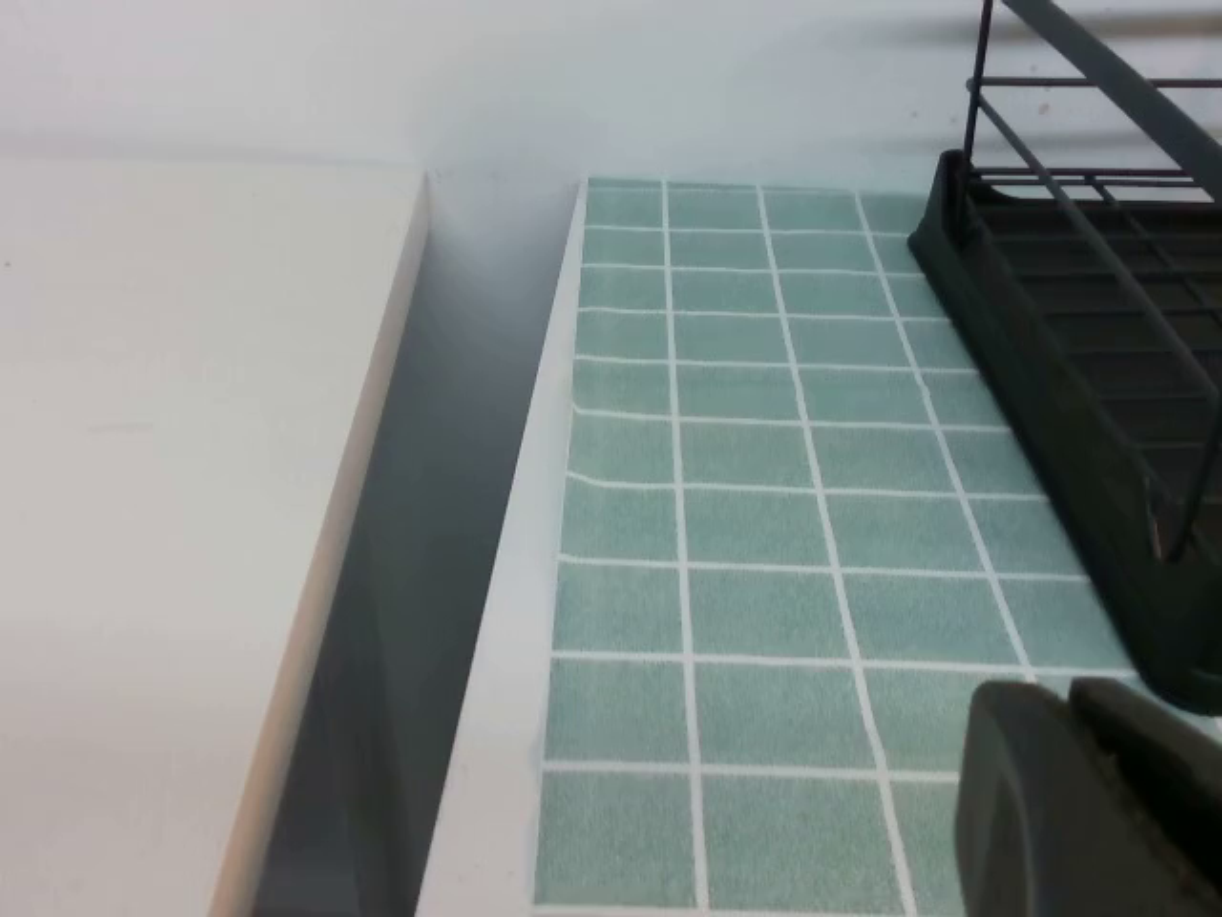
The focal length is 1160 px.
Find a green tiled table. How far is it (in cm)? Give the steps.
Position in the image: (766, 516)
Edges: (562, 543), (1087, 579)
Apparent size = sqrt((1087 - 562)**2 + (579 - 543)**2) = 526 px
Actual size ~ 17.6 cm
Depth = focal length * actual size / apparent size = 1160 * 17.6 / 526 = 38.8 cm
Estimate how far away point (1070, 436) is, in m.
0.412
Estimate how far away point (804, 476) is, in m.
0.433
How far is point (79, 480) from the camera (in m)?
0.434
